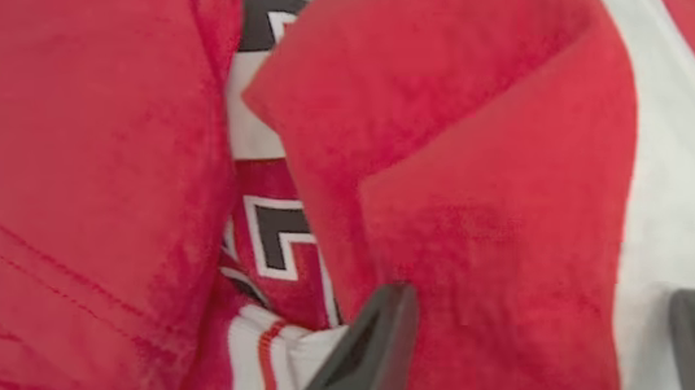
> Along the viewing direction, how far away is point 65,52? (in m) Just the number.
0.149
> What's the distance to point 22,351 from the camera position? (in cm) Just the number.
15.8
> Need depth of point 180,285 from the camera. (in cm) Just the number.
14.0
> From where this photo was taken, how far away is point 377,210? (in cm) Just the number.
10.2
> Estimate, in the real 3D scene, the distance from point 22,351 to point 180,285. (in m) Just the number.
0.046
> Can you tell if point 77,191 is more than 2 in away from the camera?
Yes
